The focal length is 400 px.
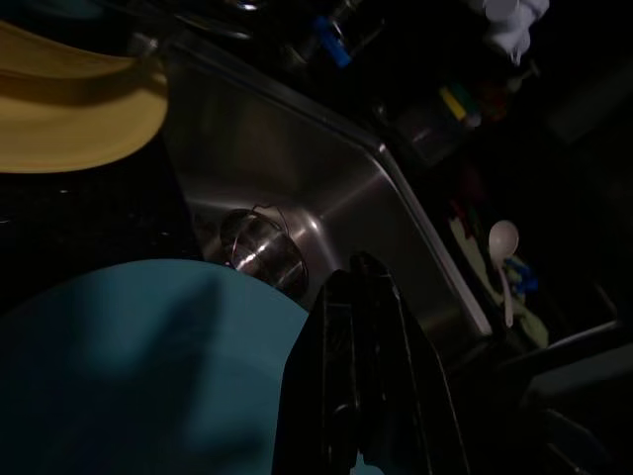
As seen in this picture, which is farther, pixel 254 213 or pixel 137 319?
pixel 254 213

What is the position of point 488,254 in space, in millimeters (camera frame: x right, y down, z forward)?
(317, 40, 760)

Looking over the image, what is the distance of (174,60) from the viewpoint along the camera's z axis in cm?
36.0

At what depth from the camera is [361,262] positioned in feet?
0.313

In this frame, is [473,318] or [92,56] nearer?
[92,56]

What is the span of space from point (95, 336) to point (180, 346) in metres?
0.041

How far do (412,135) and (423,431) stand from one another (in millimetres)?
809

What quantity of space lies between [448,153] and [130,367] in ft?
2.615

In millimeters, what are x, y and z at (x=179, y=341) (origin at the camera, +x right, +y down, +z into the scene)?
(-61, 47, 171)

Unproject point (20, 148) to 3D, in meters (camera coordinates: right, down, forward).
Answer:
(-0.116, -0.032, 0.153)

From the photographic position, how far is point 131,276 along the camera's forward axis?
0.159m

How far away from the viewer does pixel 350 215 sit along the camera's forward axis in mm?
708

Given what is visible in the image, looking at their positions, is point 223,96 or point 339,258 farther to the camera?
point 339,258

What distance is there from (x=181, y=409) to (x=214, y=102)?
1.124 feet

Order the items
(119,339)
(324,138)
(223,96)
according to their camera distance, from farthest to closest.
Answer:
(324,138) → (223,96) → (119,339)

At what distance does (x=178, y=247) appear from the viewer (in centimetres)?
19.6

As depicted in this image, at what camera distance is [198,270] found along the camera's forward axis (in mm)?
188

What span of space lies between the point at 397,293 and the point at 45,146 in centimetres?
15.5

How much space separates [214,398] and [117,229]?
3.33 inches

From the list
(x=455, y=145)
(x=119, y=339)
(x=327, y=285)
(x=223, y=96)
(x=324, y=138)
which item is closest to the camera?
(x=327, y=285)

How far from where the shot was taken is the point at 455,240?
2.220ft

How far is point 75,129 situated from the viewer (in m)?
0.176

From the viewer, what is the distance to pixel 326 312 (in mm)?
84
